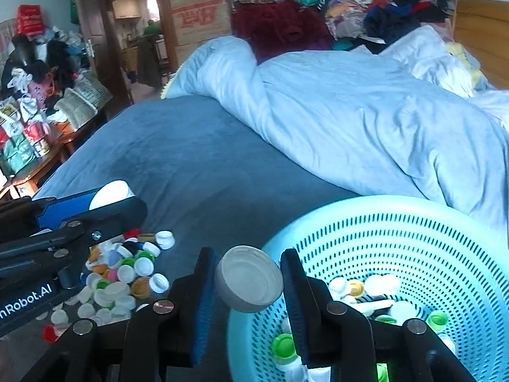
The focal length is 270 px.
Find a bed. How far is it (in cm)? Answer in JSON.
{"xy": [202, 163], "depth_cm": 72.7}
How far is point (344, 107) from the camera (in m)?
0.691
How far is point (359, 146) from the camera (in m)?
0.592
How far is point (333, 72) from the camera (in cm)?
100.8
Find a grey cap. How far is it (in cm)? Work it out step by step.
Location: (248, 279)
Edges: (224, 303), (270, 257)
Apparent span = sqrt((270 - 224)**2 + (303 - 257)**2) = 65 px
Actual span ~ 2.8 cm
Depth = focal length * actual span / apparent span = 270 * 2.8 / 65 = 11.6 cm
